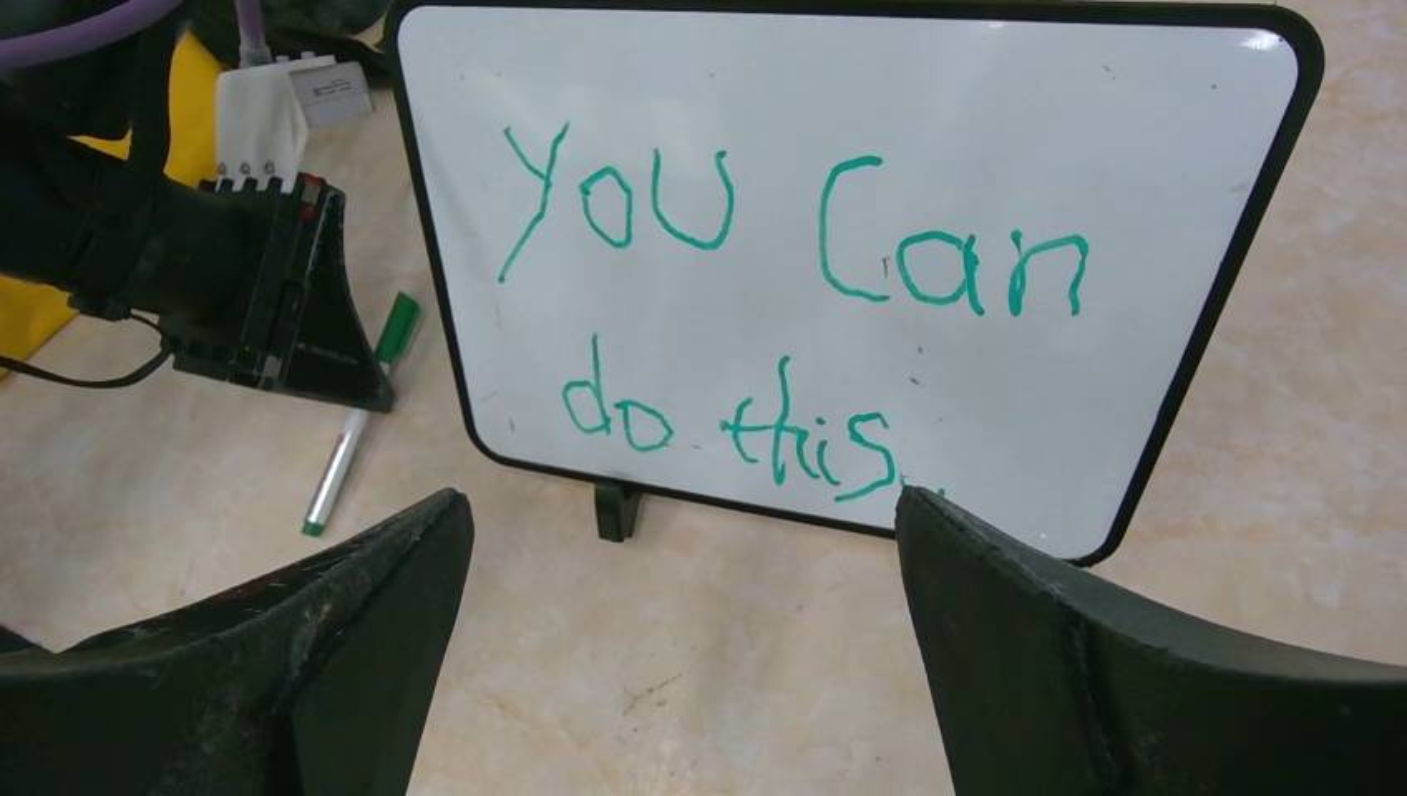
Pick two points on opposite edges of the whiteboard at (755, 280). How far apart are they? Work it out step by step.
Physical size ≈ 29.8 cm
Edge pixels: (437, 278), (1230, 283)
Size in the image = √((1230 − 437)² + (283 − 278)²) = 793 px
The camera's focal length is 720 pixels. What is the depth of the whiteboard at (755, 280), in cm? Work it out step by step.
Depth = focal length × physical size / size in the image = 720 × 29.8 / 793 = 27.1 cm
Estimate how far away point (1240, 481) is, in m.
0.34
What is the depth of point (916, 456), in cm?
29.4
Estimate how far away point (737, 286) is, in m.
0.28
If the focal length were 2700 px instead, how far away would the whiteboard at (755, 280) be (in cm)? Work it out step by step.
Depth = focal length × physical size / size in the image = 2700 × 29.8 / 793 = 101.5 cm
